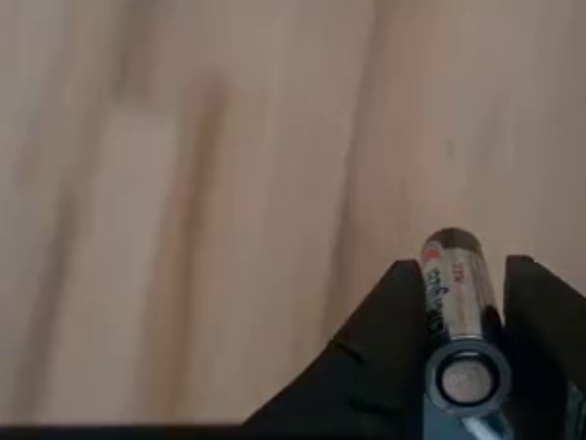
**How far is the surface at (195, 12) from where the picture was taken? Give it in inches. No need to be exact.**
About 14 in from the camera.

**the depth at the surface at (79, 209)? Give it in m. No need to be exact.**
The surface at (79, 209) sits about 0.35 m away.

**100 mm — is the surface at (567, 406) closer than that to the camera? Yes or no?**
Yes.

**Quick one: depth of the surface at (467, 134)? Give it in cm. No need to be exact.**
32 cm or so.

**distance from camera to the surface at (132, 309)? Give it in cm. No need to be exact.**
Roughly 34 cm from the viewpoint.

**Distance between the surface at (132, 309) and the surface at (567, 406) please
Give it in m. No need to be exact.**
I get 0.30 m.

